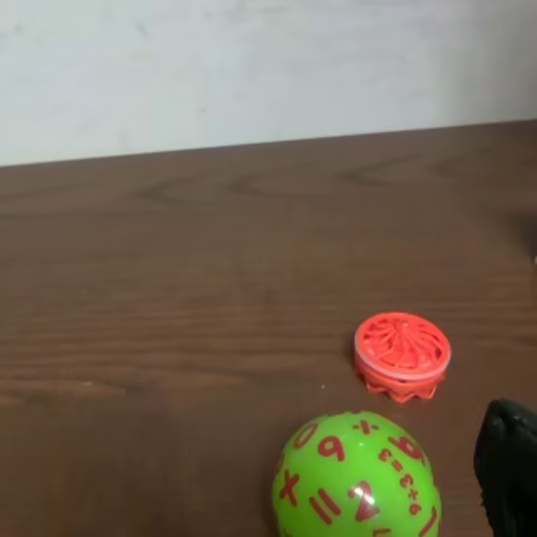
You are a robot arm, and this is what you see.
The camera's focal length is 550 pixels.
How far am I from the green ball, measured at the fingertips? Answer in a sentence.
From the fingertips, the distance to the green ball comes to 12.6 centimeters.
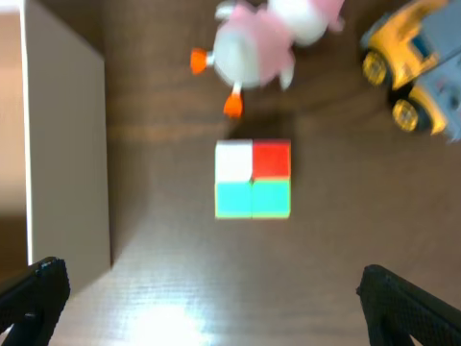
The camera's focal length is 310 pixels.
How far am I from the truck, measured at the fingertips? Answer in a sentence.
From the fingertips, the distance to the truck comes to 19.4 centimeters.
